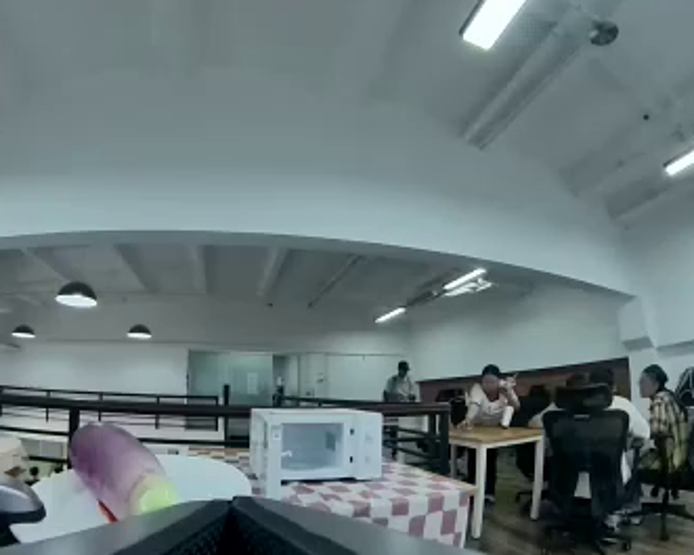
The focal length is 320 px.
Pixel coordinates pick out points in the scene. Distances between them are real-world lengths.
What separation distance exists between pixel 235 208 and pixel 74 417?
1.763m

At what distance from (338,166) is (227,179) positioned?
864 millimetres

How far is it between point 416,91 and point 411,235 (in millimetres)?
1348

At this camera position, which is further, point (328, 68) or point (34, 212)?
point (328, 68)

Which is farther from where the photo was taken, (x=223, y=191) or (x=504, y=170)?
(x=504, y=170)

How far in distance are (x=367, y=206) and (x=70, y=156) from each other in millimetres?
2283

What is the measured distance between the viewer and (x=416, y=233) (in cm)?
258.1

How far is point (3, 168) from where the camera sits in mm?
1516

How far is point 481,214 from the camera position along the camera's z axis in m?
2.958

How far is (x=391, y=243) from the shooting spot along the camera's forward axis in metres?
2.452

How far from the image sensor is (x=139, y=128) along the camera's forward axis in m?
2.007

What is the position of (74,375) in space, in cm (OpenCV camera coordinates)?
(-491.2, 169.1, 416.6)

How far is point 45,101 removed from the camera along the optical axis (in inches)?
68.99

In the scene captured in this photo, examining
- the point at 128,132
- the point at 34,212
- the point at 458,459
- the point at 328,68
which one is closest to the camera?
the point at 34,212

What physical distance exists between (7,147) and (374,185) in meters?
2.985

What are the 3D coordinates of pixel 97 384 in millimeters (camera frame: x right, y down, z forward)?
(-4447, 1858, 4308)

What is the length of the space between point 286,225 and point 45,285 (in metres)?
4.872

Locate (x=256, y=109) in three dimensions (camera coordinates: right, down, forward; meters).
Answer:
(-0.633, -1.362, 2.407)

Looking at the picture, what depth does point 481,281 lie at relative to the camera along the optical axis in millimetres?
5093

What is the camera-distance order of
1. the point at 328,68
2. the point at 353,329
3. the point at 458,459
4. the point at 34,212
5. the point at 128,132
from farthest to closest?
1. the point at 353,329
2. the point at 458,459
3. the point at 328,68
4. the point at 128,132
5. the point at 34,212

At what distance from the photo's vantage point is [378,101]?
289.7cm

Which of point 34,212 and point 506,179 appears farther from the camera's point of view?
point 506,179

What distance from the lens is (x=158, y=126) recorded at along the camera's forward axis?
6.778 ft
